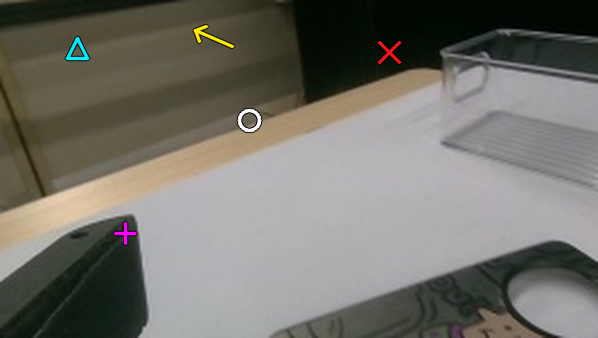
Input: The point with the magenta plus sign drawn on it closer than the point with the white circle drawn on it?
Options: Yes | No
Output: Yes
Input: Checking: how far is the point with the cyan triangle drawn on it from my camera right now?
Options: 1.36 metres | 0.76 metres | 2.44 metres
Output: 1.36 metres
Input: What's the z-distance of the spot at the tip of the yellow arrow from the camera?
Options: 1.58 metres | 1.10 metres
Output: 1.58 metres
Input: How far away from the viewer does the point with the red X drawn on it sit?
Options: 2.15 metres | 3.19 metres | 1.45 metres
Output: 1.45 metres
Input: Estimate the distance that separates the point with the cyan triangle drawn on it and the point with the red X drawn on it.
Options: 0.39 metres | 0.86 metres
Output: 0.86 metres
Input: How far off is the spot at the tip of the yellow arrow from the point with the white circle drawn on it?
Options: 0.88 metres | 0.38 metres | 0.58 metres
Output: 0.38 metres
